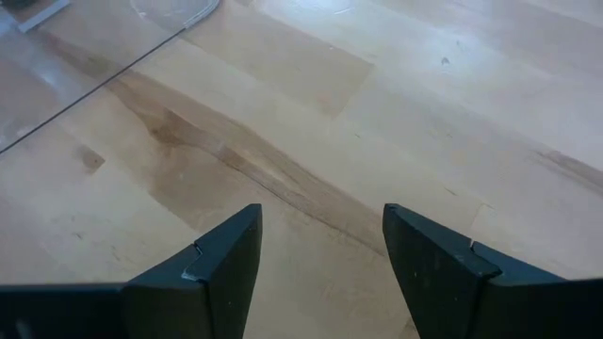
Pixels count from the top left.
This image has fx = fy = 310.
**Which is nearer to us in this shot, the point at (251, 232) or the point at (312, 133)?**
the point at (251, 232)

**I'm wondering how far the point at (217, 95) is from the point at (306, 136).**
6.0cm

**Let me know how far beyond the point at (285, 193) the point at (217, 95) sits along the viewing direction.**
2.6cm

**Camera-to-point at (480, 158) range?**
15.1cm

**Distance of the point at (312, 133) relative to the point at (251, 232)?**
8.8cm

**What distance is the point at (306, 136) from the camera at?**
16.4cm

**Given 10cm, is the point at (121, 162) nearer the camera than that? Reply YES or NO.**
NO

